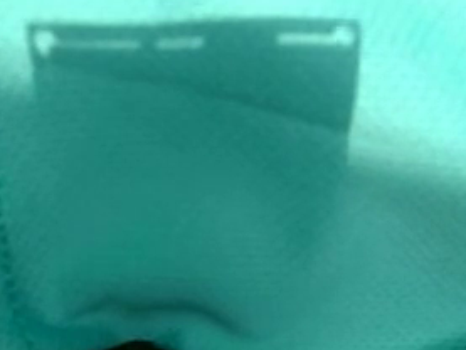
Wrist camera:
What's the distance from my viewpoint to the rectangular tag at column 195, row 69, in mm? 107
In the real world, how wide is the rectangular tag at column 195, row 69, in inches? 1.9
